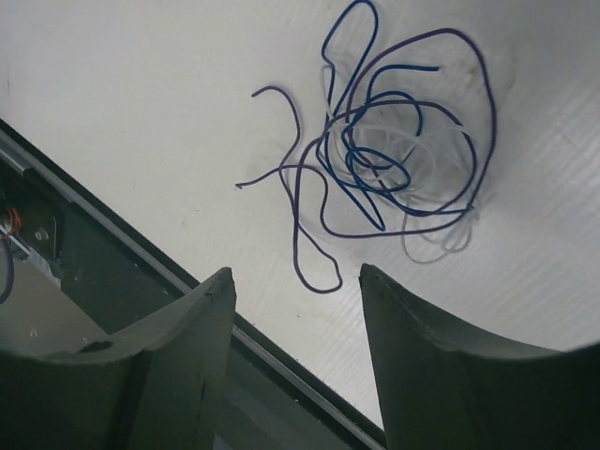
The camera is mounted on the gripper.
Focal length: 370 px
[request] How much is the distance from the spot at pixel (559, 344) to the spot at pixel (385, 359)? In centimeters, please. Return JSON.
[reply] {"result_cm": 13.8}
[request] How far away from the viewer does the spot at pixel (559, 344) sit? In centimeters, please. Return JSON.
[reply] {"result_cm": 18.9}
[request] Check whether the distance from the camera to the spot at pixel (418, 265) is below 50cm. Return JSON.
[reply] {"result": true}
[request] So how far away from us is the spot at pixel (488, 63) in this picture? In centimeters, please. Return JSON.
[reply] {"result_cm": 15.9}
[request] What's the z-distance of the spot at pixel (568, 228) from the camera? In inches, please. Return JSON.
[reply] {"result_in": 6.6}
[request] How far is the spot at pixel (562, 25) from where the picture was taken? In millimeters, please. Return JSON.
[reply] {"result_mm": 144}
